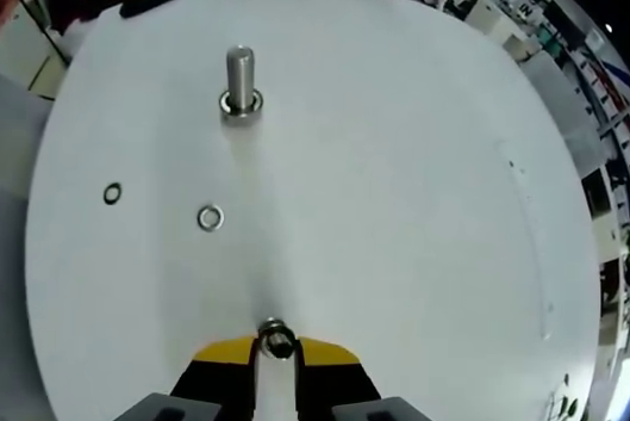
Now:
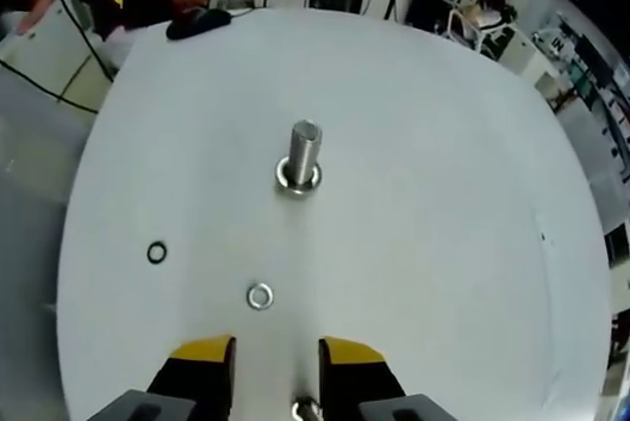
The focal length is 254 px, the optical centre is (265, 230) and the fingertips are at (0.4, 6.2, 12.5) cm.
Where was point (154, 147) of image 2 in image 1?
[108, 107]
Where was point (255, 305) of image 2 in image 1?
[205, 225]
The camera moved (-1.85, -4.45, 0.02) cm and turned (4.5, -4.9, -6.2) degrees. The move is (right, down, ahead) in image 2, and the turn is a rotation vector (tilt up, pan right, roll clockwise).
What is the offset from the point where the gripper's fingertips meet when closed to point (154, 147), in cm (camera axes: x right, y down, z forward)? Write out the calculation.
Same point in image 1: (108, 107)
Lens distortion: too large to triangulate
Estimated depth ~ 22.2 cm
Right of the camera ~ -10.9 cm
Down from the camera ~ -8.1 cm
Offset = (right, down, depth) - fingertips = (-10.9, -8.1, 22.2) - (0.4, 6.2, 12.5) = (-11.3, -14.3, 9.7) cm
Between the fingers? no
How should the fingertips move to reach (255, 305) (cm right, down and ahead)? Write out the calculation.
Same point in image 1: (205, 225)
Lens distortion: small
With the camera's turn undone = (205, 225) rotated by (-4.5, 4.9, 6.2) degrees = (227, 240)
Shift in y = 240 - 305 = -65 px
Pixels from centre = 240 - 230 = 10 px
Depth = (focal length * move down - pixels from centre * move ahead) / shift = (254 * (-4.45) - 10 * 0.02) / (-65) = (-1130.3 - 0.2) / (-65) = -1130.5 / (-65) = 17.4 cm
Right of the camera ~ -0.7 cm
Down from the camera ~ 5.3 cm
Offset = (right, down, depth) - fingertips = (-0.7, 5.3, 17.4) - (0.4, 6.2, 12.5) = (-1.1, -0.9, 4.9) cm
Between the fingers? no
